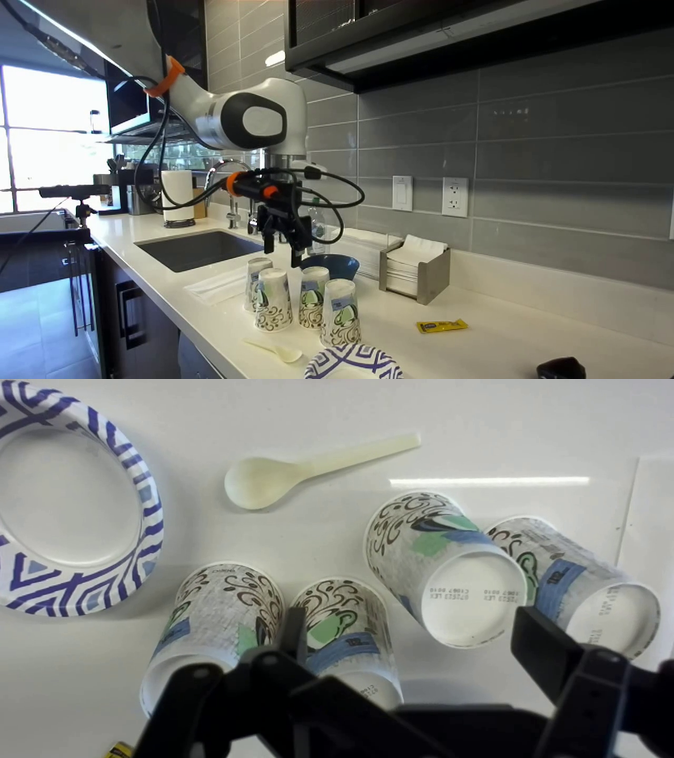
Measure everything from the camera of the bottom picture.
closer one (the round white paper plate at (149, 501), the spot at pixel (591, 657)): the spot at pixel (591, 657)
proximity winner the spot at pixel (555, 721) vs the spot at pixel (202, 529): the spot at pixel (555, 721)
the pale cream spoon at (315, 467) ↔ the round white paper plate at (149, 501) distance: 115 millimeters
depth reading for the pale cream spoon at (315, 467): 285 millimeters
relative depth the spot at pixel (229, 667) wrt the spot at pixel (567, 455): -89 millimeters
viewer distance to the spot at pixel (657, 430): 300 millimeters
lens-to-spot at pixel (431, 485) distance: 302 millimeters
